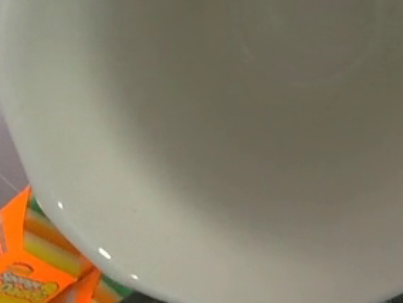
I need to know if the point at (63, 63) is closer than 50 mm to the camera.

no

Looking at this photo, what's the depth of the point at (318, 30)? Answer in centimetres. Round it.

Estimated at 11 cm.

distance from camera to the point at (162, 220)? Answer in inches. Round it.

The point at (162, 220) sits about 4 in away.

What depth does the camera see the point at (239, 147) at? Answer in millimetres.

It's 113 mm away.

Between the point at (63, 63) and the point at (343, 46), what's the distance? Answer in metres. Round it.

They're about 0.05 m apart.

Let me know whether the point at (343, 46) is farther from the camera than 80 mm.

yes

